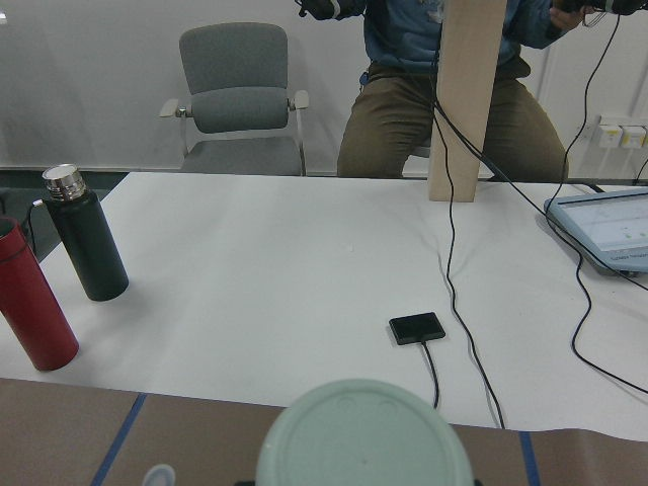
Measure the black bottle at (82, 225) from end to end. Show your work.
True size ≈ 23.3 cm
Edge pixels: (56, 166), (113, 296)
Size in the image = √((113 - 56)² + (296 - 166)²) = 142 px
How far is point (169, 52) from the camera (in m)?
2.214
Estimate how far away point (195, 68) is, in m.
1.990
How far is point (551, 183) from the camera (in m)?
1.053
